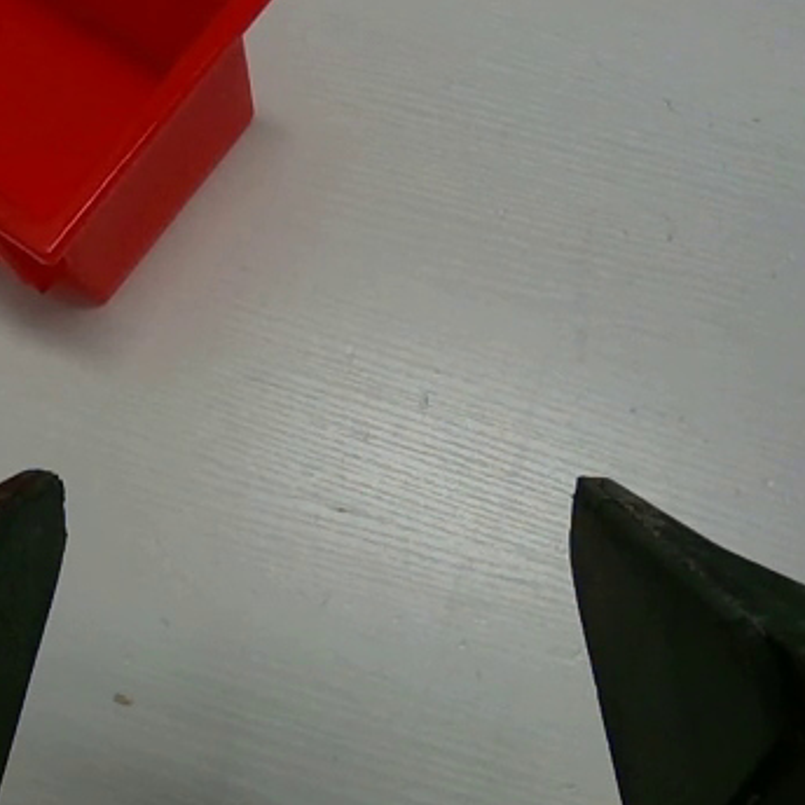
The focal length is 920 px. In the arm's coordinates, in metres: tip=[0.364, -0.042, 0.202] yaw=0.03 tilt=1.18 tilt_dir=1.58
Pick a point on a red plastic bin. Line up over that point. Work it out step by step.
Red plastic bin: pixel (12, 33)
Spot straight below the gripper: (303, 593)
Gap right in the image: about -0.126 m
Gap up in the image: about 0.228 m
Image right, in the arm's axes = (cos(yaw), sin(yaw)) = (cos(0.03), sin(0.03)) = (1.000, 0.030)
Image up, in the arm's axes = (-sin(yaw), cos(yaw)) = (-0.030, 1.000)
Move = gap right * image right + gap up * image up = -0.126 * (1.000, 0.030) + 0.228 * (-0.030, 1.000) = (-0.133, 0.224) m
New position = tip + move = (0.364, -0.042) + (-0.133, 0.224) = (0.231, 0.182) m
Length of the move = sqrt((-0.133)^2 + 0.224^2) = 0.261 m
Already lined up (within 0.02 m)? 0.261 >= 0.02, so no
